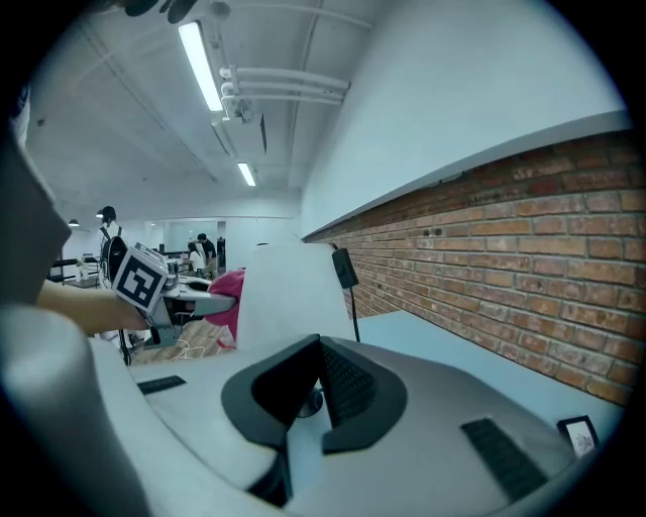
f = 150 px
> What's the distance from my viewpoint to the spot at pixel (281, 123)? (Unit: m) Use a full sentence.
The camera sees the spot at pixel (281, 123) at a depth of 1.947 metres.
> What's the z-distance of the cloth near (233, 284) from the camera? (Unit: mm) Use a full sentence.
From where the picture was taken, the cloth near (233, 284) is about 239 millimetres away.
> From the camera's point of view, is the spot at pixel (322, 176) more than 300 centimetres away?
no
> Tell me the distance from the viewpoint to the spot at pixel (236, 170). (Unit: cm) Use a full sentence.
The depth of the spot at pixel (236, 170) is 344.1 centimetres.
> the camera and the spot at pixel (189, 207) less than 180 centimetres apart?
no
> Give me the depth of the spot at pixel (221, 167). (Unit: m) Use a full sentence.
Looking through the camera, the spot at pixel (221, 167) is about 3.204 metres away.
